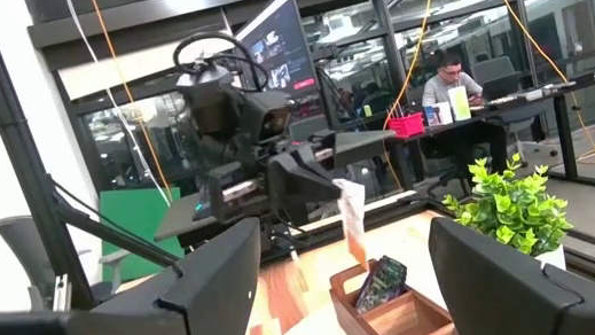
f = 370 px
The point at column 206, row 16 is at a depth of 131.5in.
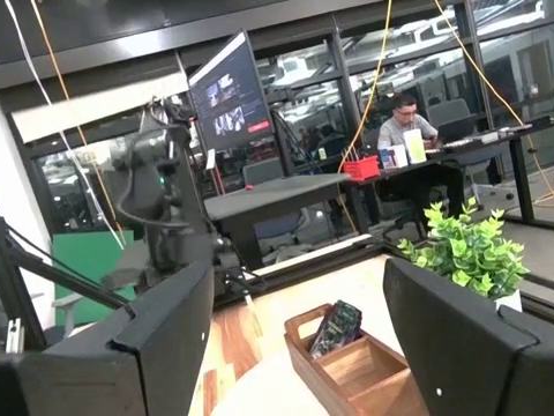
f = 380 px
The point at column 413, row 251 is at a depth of 16.3in.
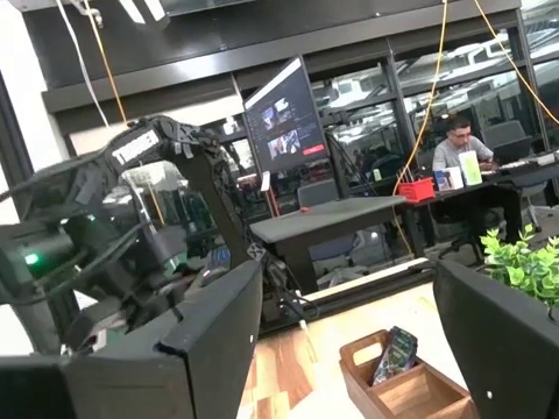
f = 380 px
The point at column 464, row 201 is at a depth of 101.7in.
